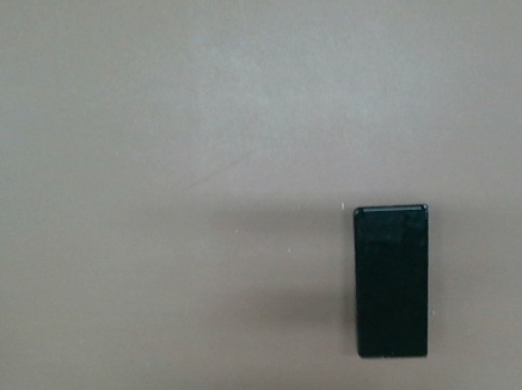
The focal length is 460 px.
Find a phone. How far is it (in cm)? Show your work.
Position in the image: (390, 231)
Endpoints: (391, 206), (391, 357)
Size in the image = 357 - 206 = 151 px
Physical size: about 15.4 cm
Distance from the camera = focal length * physical size / size in the image = 460 * 15.4 / 151 = 46.9 cm
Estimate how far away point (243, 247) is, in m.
0.464
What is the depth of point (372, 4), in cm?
41.1
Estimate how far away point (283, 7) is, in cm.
41.3
